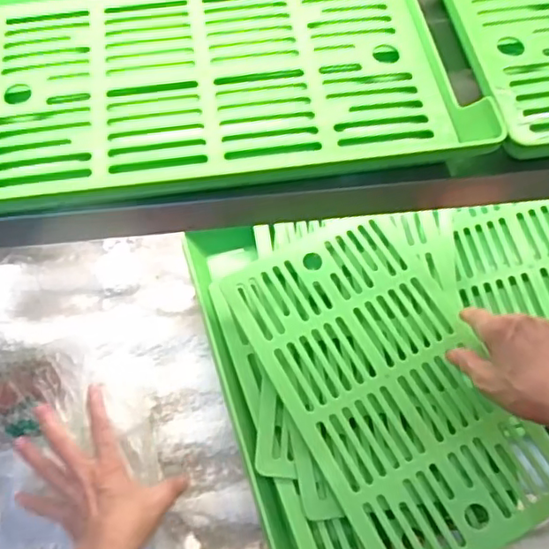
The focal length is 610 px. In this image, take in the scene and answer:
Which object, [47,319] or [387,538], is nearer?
[387,538]

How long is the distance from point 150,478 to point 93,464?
0.078 metres

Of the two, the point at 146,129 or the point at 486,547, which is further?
the point at 486,547

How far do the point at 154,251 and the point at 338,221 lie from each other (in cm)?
22.8

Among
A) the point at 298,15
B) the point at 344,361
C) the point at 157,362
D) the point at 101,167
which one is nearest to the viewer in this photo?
the point at 101,167

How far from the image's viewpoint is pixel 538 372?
1.427ft

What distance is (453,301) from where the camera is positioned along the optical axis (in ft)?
1.949

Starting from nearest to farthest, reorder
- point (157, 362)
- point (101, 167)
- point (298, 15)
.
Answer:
point (101, 167), point (298, 15), point (157, 362)

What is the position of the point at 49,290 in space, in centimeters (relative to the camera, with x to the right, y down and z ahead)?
(-26.0, 1.9, 68.9)

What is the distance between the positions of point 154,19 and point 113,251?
1.075 feet

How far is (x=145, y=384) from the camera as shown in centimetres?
63.9

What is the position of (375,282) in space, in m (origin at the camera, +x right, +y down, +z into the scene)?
(0.096, 0.007, 0.587)

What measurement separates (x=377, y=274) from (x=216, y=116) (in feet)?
0.843

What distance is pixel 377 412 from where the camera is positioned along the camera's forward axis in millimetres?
540

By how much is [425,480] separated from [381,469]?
0.120 feet

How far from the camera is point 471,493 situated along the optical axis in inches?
20.20

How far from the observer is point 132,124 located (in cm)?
39.6

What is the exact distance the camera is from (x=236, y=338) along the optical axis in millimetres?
591

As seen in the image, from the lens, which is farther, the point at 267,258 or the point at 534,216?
the point at 534,216

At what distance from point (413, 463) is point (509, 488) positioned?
8.1 cm

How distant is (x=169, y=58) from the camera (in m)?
0.421

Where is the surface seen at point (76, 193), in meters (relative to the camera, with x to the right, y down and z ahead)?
(-0.126, -0.051, 0.378)

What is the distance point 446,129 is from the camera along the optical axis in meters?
0.401
